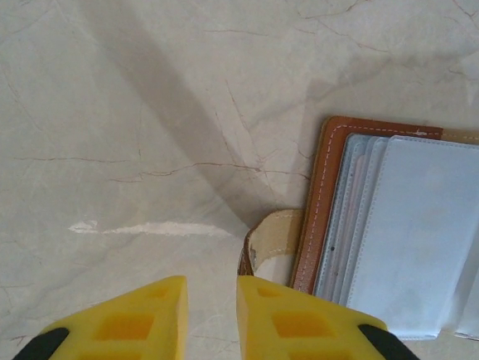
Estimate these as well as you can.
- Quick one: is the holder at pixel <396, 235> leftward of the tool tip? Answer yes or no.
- No.
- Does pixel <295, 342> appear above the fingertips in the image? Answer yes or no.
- No.
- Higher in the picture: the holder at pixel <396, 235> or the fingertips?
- The holder at pixel <396, 235>.
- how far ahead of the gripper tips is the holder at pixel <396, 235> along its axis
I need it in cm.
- 4.5 centimetres.
